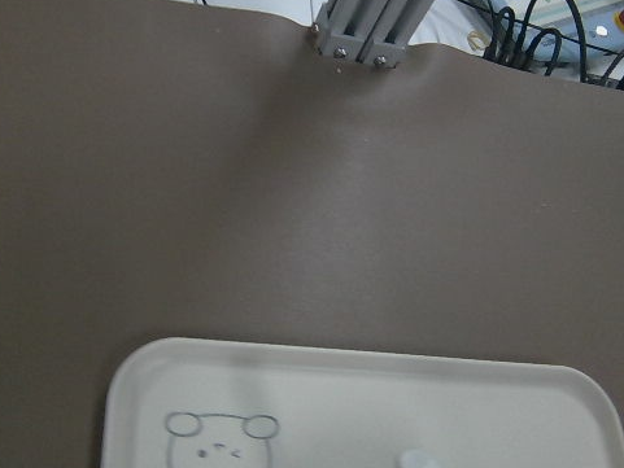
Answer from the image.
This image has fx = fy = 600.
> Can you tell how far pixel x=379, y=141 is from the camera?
approx. 44.1 cm
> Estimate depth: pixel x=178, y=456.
approx. 30.3 cm
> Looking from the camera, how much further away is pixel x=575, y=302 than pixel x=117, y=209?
approx. 8.0 cm
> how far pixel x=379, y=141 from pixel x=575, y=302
approx. 18.0 cm
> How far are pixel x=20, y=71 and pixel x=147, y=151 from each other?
approx. 9.3 cm
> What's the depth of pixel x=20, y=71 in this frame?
approx. 37.2 cm
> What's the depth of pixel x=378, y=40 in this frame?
approx. 44.3 cm
